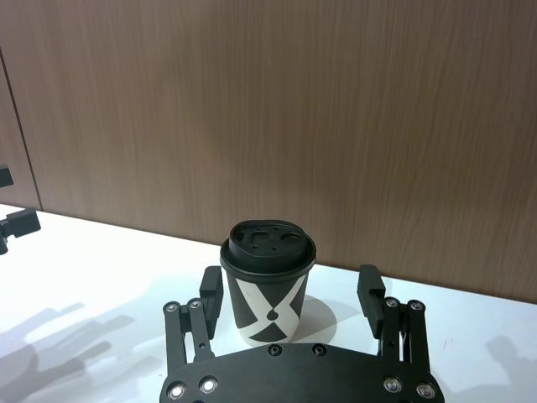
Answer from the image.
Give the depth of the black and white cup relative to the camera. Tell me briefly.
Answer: Looking through the camera, the black and white cup is about 276 millimeters away.
